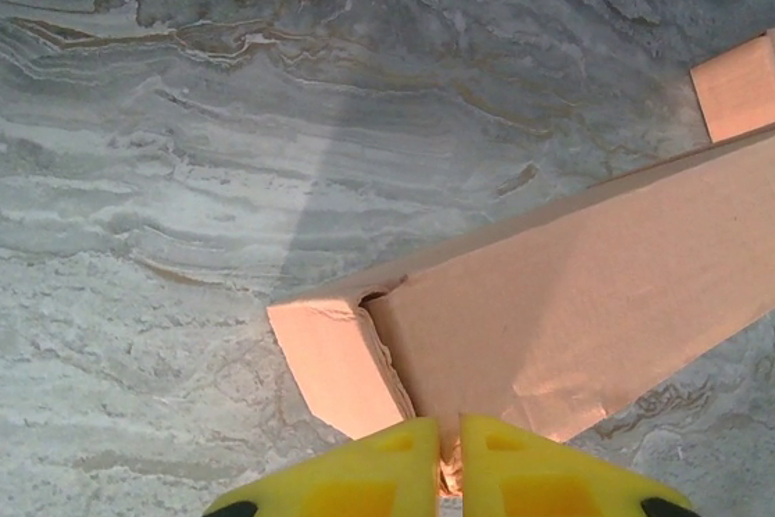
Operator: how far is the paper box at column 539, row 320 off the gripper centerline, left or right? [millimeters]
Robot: right: 18 millimeters
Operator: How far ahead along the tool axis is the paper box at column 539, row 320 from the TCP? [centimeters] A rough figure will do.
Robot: 2 centimeters
